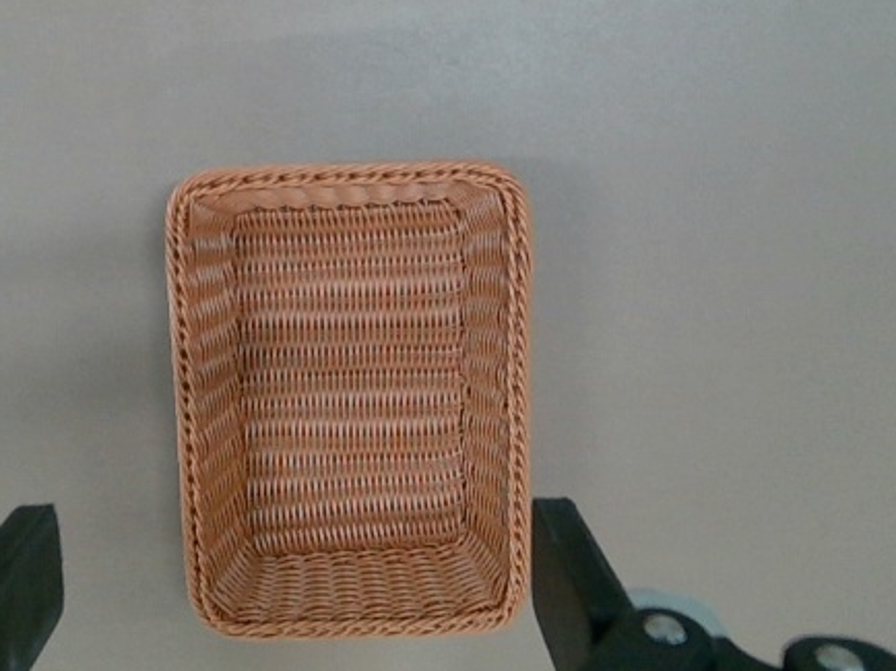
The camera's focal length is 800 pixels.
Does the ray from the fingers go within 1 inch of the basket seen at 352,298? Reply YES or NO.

NO

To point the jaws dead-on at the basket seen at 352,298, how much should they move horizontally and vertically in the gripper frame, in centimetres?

It's 1.6 centimetres right and 4.7 centimetres down.

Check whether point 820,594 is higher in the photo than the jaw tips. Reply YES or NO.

NO.

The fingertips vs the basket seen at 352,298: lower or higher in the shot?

The fingertips are lower in the shot.

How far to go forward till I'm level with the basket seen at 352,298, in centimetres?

43.5 centimetres more.

